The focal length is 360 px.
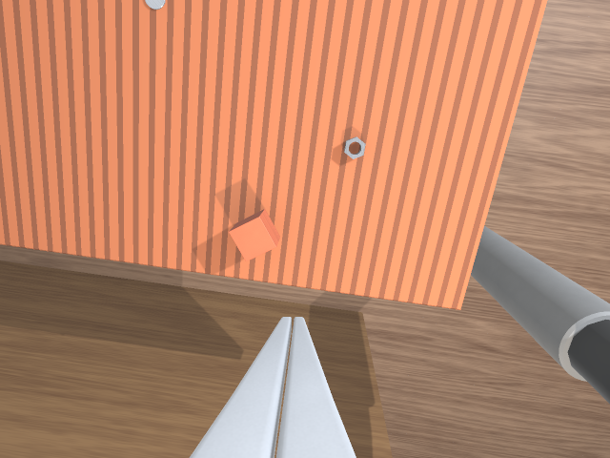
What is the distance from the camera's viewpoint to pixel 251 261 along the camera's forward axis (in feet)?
1.352

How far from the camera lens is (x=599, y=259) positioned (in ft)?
3.352

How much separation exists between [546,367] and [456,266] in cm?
100.9

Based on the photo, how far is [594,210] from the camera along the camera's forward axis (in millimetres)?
986

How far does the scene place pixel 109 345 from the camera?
0.803 metres

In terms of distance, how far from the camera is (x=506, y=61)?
1.125 ft

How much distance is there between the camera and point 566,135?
0.936 metres

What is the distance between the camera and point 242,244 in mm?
368

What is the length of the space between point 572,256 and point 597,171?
24.0 cm

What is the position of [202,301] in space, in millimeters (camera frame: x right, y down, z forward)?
(-295, 210, 1039)

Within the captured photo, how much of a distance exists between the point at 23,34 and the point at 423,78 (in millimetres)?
397

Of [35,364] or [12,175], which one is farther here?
[35,364]

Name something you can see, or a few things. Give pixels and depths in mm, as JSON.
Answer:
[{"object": "nut", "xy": [361, 148], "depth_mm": 361}, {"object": "block", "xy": [254, 235], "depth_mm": 365}]

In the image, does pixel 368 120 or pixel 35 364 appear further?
pixel 35 364

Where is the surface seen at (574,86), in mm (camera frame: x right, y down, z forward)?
(674, -357, 904)

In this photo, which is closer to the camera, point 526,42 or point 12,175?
point 526,42

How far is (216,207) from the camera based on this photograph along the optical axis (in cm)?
39.7

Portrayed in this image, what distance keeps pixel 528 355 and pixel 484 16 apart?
3.643ft
